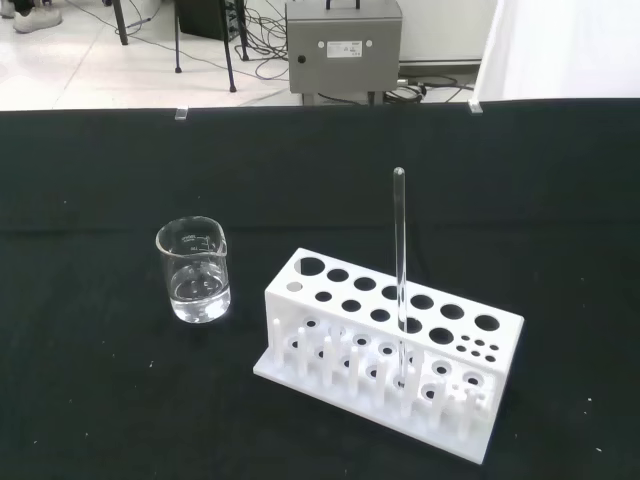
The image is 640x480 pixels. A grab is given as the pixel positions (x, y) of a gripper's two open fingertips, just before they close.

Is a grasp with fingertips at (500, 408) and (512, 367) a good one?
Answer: No

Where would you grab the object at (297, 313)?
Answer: [[382, 198], [412, 207]]

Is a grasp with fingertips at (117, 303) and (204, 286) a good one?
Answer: No

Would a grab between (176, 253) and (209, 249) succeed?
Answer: No

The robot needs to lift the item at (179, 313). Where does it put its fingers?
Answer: [[150, 264], [235, 250]]

